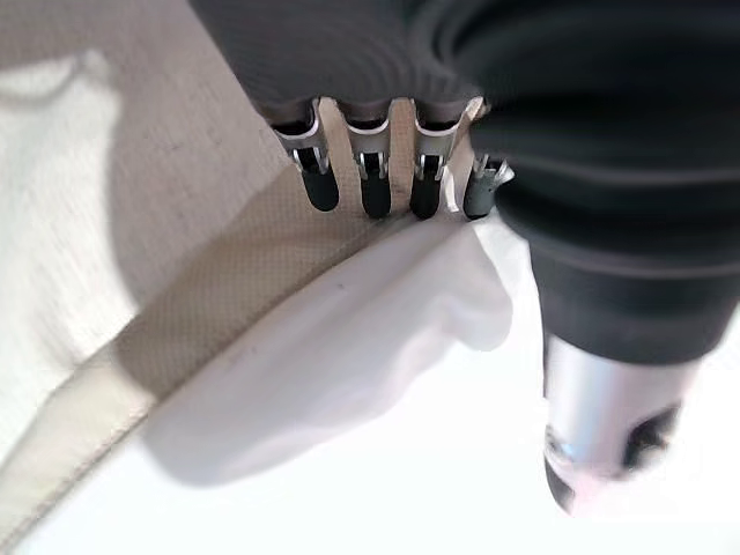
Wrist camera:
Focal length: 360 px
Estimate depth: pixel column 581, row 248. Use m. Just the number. 0.066
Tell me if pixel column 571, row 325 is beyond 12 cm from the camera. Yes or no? no
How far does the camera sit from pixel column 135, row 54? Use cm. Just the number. 19.4
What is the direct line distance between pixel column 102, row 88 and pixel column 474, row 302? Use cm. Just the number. 22.6
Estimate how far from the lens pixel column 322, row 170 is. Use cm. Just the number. 13.6
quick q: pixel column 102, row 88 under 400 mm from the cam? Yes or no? yes
